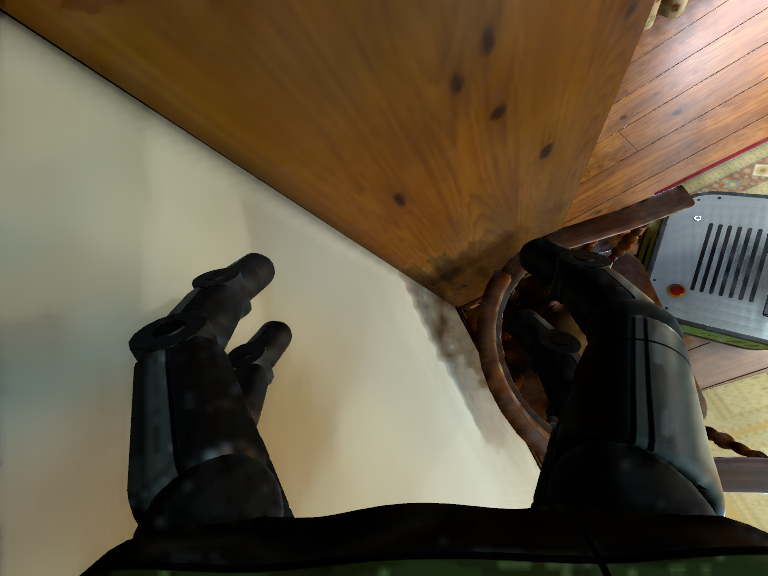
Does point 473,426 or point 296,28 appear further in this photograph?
point 473,426

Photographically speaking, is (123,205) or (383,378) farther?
(383,378)

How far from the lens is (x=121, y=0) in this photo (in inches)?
6.51

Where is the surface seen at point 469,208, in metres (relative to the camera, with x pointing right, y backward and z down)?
(0.165, -0.546, -0.153)

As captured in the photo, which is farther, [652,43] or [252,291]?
[652,43]

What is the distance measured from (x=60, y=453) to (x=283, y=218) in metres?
0.257

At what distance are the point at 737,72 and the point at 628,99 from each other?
354mm

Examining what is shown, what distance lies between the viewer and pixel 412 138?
0.340 meters

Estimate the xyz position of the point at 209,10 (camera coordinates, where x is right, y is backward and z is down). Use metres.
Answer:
(-0.113, -0.182, -0.179)

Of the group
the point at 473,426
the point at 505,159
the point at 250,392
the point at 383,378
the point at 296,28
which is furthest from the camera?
the point at 473,426

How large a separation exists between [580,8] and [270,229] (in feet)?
1.227

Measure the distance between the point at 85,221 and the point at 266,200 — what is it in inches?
6.93

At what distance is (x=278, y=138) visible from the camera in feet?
0.904

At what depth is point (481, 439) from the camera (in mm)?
574

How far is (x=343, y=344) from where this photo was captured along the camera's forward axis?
0.958ft

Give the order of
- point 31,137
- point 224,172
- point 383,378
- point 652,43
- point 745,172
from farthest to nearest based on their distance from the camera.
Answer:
point 652,43 > point 745,172 > point 383,378 > point 224,172 > point 31,137

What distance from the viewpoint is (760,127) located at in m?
1.104

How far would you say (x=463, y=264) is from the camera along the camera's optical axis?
829 mm

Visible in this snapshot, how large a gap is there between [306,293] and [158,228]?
0.130m

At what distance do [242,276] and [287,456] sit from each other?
12.3cm

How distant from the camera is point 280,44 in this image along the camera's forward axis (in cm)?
21.2

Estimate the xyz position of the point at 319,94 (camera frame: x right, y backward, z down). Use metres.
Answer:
(-0.058, -0.254, -0.174)

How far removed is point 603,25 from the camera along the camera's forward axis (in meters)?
0.304
